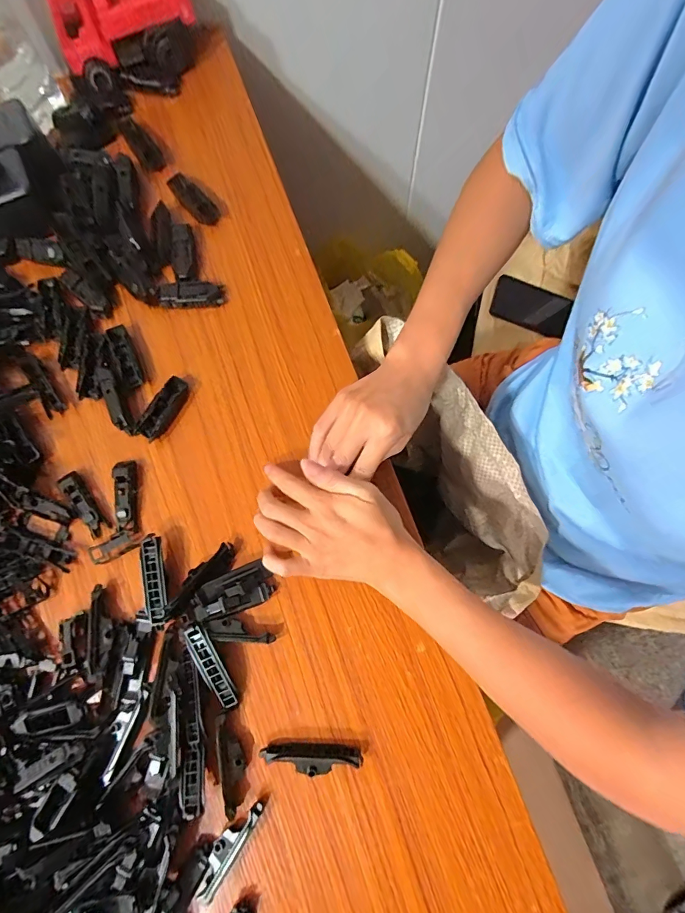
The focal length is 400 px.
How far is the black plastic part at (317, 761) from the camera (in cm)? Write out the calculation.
Edges: (260, 756), (363, 760)
True span ≈ 8.4 cm
Span in the image = √((363 − 260)² + (760 − 756)²) = 103 px
Depth = focal length × true span ÷ span in the image = 400 × 8.4 ÷ 103 = 32.6 cm
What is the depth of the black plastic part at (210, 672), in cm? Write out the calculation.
Edges: (188, 625), (232, 709)
True span ≈ 7.9 cm
Span in the image = √((232 − 188)² + (709 − 625)²) = 95 px
Depth = focal length × true span ÷ span in the image = 400 × 7.9 ÷ 95 = 33.3 cm
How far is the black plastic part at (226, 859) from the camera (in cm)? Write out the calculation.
Edges: (263, 798), (198, 905)
True span ≈ 9.9 cm
Span in the image = √((263 − 198)² + (905 − 798)²) = 125 px
Depth = focal length × true span ÷ span in the image = 400 × 9.9 ÷ 125 = 31.7 cm
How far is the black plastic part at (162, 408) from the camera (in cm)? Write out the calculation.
Edges: (184, 379), (145, 438)
True span ≈ 6.7 cm
Span in the image = √((184 − 145)² + (438 − 379)²) = 71 px
Depth = focal length × true span ÷ span in the image = 400 × 6.7 ÷ 71 = 37.7 cm
